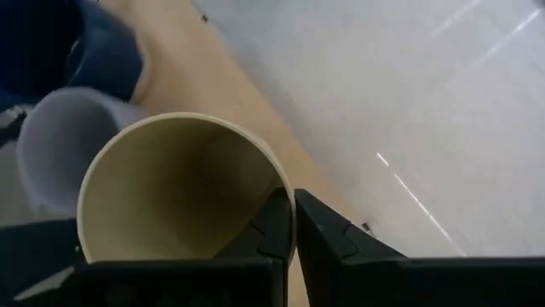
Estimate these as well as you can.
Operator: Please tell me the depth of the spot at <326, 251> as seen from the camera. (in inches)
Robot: 2.5
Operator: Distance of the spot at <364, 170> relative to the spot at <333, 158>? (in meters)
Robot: 0.047
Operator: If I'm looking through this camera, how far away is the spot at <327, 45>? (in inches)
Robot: 15.9
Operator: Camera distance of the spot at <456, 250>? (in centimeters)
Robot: 36.8
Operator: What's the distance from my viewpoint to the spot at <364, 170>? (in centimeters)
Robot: 39.1
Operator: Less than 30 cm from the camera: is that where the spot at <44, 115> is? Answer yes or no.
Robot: yes
